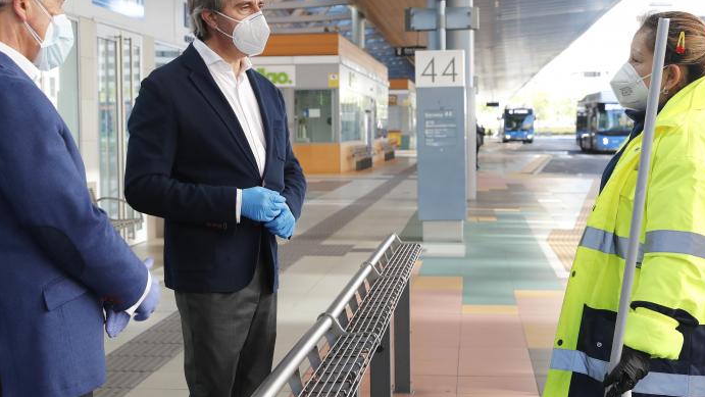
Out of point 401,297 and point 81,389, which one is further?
point 401,297

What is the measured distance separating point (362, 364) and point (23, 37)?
120 cm

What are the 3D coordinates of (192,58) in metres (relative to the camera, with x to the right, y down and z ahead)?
(-0.46, -0.40, 2.75)

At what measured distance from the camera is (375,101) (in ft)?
112

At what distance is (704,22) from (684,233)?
0.58 meters

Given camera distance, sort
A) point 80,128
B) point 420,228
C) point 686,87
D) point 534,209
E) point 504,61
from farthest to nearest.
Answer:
point 504,61 → point 534,209 → point 420,228 → point 80,128 → point 686,87

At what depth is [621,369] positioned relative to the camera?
7.12 feet

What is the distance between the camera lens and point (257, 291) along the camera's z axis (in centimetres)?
278

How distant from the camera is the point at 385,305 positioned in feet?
11.0

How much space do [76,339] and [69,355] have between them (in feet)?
0.11

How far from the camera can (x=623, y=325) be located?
86.1 inches

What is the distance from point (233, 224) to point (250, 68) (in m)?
0.54

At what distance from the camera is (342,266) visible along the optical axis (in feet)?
29.6

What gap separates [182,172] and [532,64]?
64.9 meters

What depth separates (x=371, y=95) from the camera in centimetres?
3245

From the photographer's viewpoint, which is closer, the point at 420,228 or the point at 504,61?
the point at 420,228

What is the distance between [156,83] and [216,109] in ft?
0.58

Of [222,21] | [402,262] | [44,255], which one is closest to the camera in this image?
[44,255]

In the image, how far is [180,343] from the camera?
5918 mm

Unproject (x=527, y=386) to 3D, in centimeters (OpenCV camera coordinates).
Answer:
(89, 95, 487)

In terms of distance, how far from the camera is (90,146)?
9622 millimetres

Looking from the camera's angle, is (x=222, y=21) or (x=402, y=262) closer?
(x=222, y=21)

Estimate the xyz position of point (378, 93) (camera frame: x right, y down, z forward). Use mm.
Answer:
(924, -3802, 34818)
